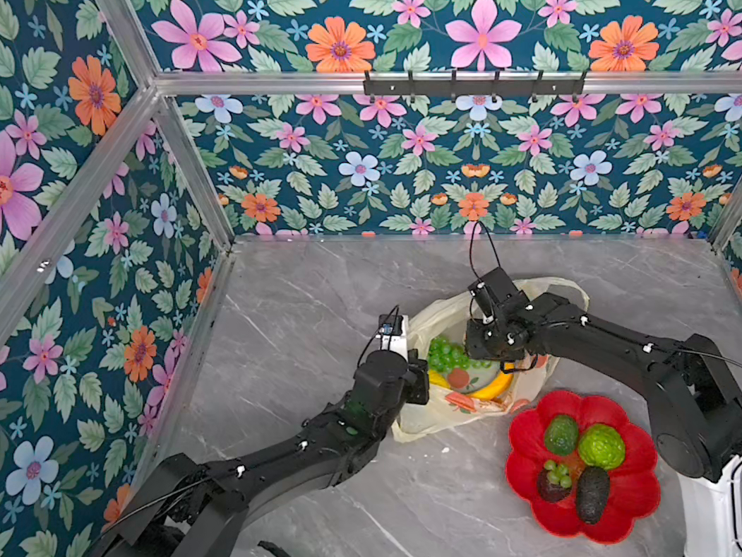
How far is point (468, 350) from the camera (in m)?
0.869
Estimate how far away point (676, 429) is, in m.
0.532
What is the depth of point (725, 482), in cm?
56.5
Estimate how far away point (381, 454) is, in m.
0.909
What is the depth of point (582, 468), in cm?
87.5
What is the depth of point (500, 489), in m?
0.871
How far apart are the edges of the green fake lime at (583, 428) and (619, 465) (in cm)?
7.9
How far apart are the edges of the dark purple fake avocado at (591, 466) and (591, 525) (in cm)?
8.8
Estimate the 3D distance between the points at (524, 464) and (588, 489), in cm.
11.1
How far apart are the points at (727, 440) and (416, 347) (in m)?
0.496
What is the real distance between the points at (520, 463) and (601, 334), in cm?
35.2
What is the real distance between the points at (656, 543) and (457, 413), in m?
0.370
